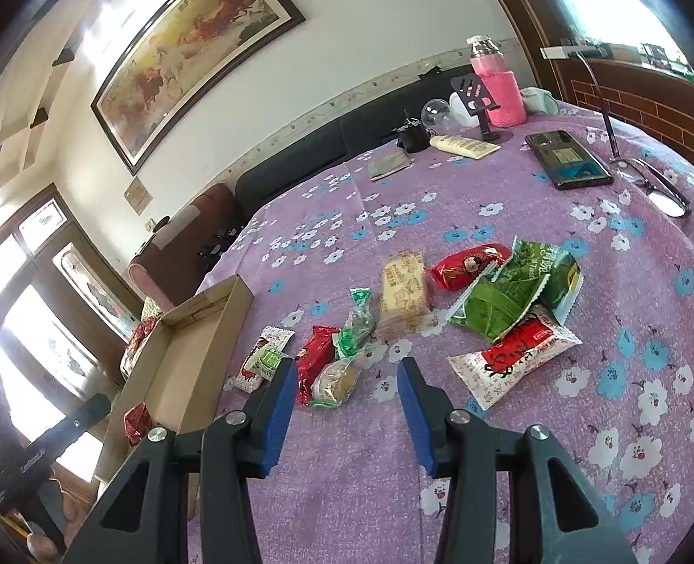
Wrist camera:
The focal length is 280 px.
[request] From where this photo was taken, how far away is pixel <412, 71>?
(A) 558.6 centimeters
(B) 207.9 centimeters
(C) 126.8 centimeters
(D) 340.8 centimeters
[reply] (C) 126.8 centimeters
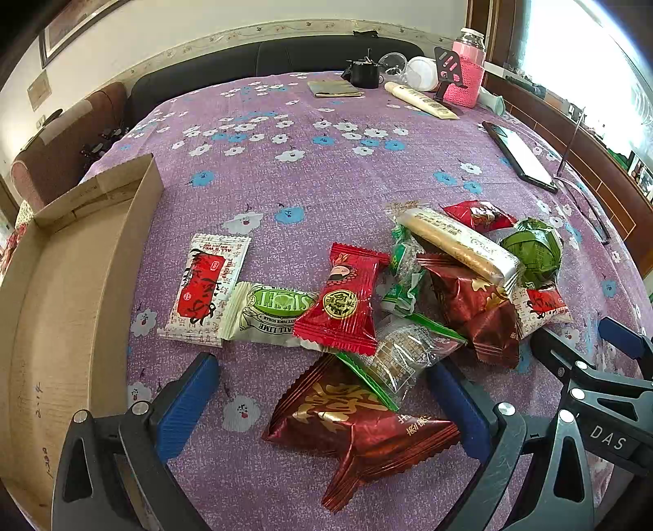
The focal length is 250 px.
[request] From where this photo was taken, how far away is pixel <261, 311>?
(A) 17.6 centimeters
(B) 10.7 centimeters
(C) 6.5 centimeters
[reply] (B) 10.7 centimeters
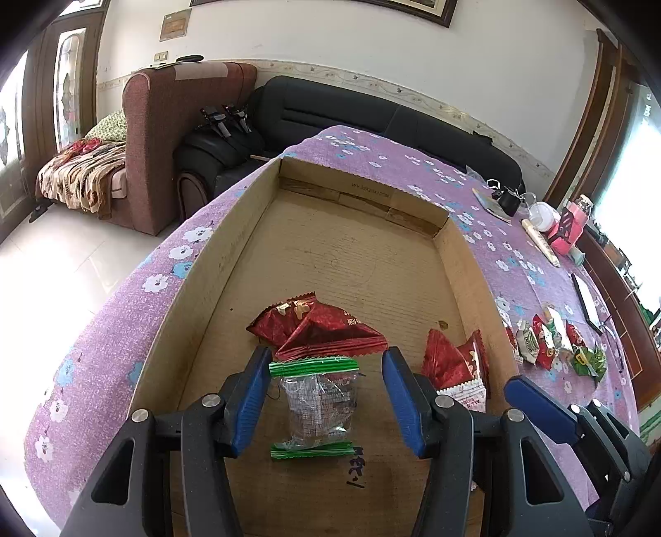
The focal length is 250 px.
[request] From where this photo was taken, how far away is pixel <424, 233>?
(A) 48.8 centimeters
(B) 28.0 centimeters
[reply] (B) 28.0 centimeters
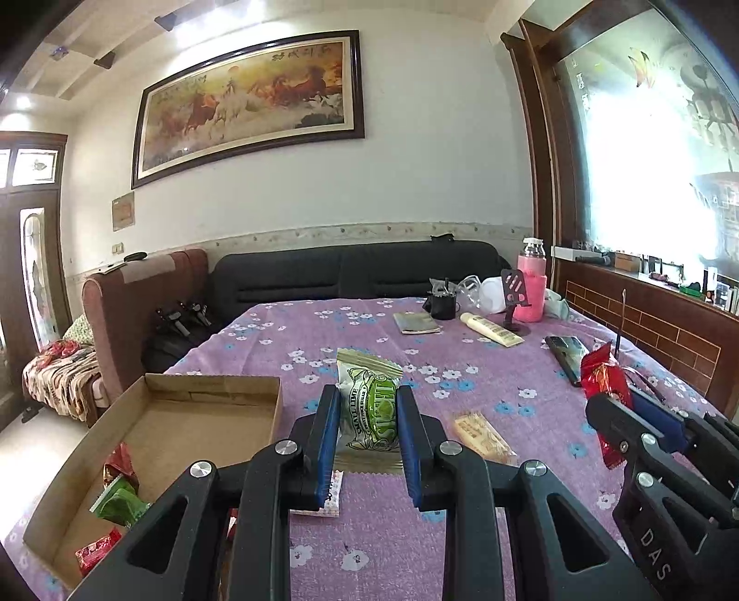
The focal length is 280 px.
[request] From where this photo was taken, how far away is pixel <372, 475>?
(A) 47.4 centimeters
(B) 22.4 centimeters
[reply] (B) 22.4 centimeters
